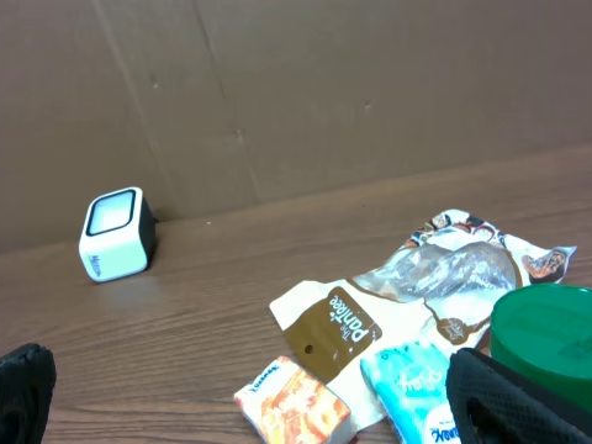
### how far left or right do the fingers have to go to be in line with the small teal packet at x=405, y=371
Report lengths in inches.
3.6 right

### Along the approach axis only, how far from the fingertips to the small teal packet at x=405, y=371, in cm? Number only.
11.8

